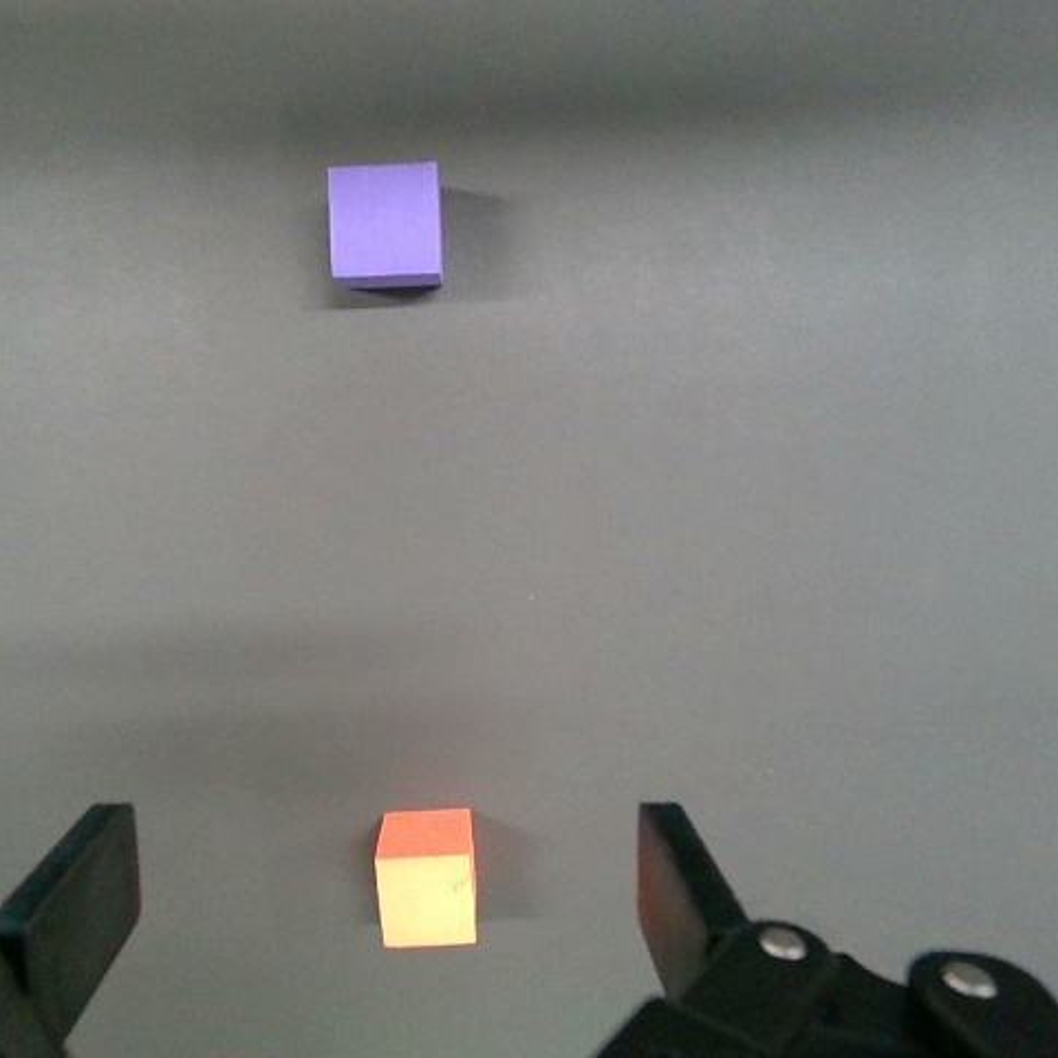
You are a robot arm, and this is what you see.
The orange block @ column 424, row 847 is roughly 6 cm across.
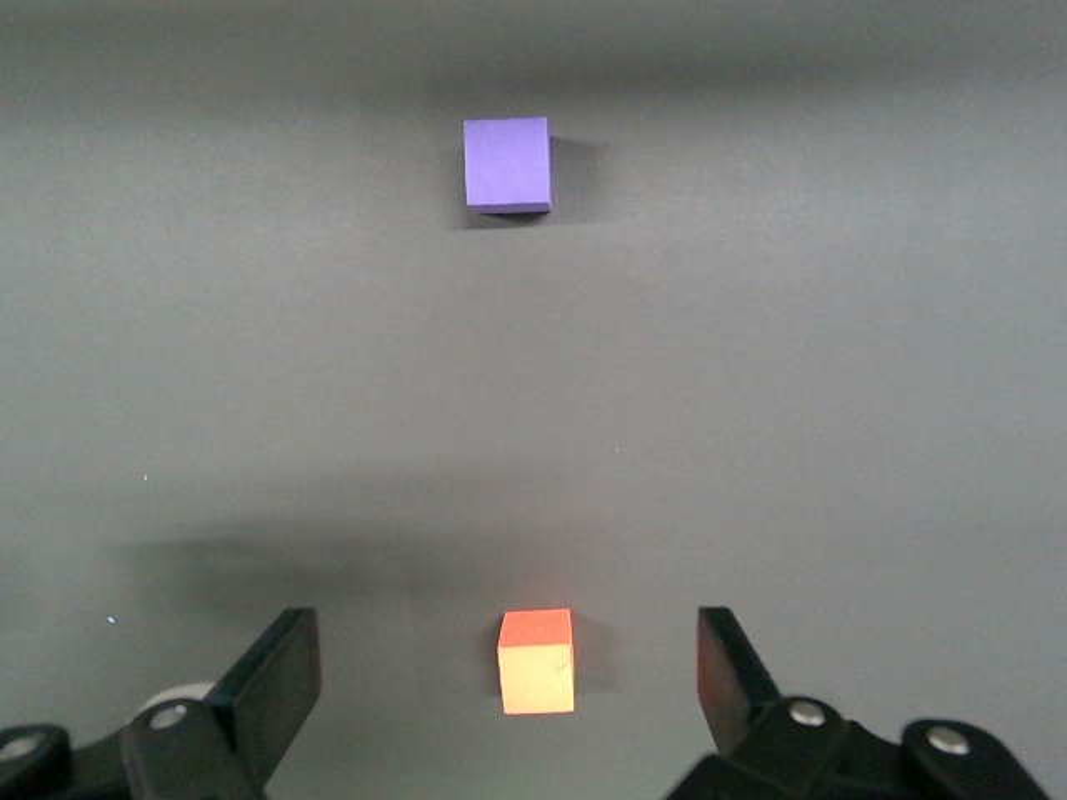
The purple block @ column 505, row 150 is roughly 6 cm across.
